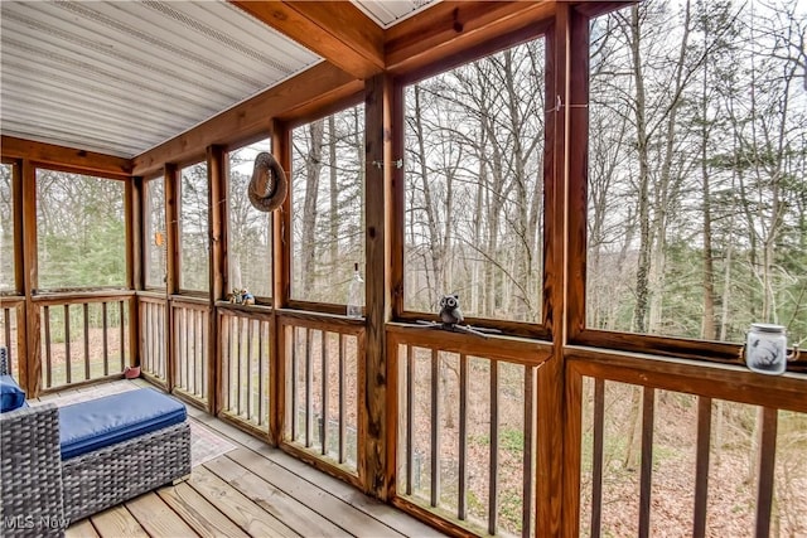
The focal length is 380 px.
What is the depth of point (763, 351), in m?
1.12
